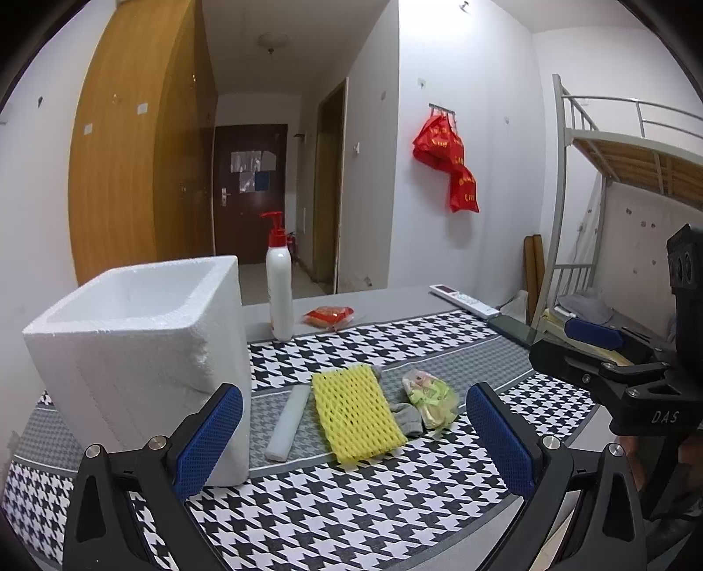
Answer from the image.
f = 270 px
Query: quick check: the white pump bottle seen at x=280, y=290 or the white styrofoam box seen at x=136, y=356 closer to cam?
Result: the white styrofoam box
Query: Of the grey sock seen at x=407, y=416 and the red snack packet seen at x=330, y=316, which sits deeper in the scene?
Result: the red snack packet
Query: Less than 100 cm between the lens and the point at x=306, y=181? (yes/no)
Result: no
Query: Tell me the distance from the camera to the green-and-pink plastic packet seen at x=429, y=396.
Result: about 27.3 cm
